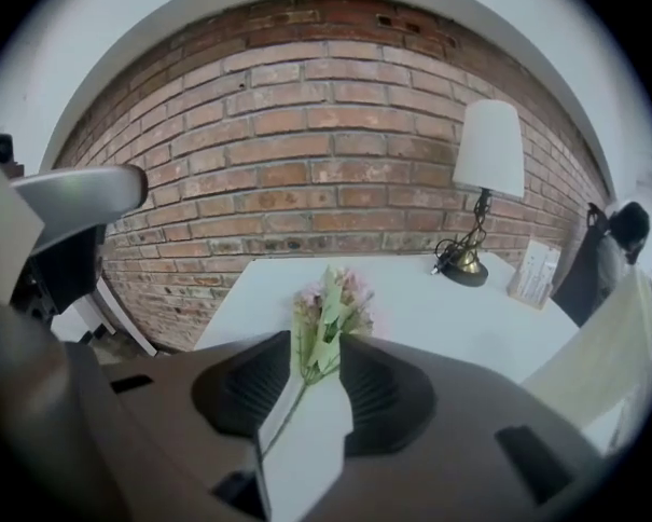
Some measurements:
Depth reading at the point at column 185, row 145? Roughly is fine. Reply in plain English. Measured from the camera, the point at column 185, row 145 is 265 millimeters away.
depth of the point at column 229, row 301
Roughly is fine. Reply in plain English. The depth of the point at column 229, row 301 is 284 millimeters.
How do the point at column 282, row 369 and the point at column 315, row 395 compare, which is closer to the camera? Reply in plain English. Looking at the point at column 282, row 369 and the point at column 315, row 395, the camera sits closer to the point at column 282, row 369.
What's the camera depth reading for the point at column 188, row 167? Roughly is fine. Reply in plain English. By my estimate, the point at column 188, row 167 is 293 millimeters from the camera.
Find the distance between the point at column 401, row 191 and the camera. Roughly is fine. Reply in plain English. In this image, the depth of the point at column 401, row 191 is roughly 350 millimeters.
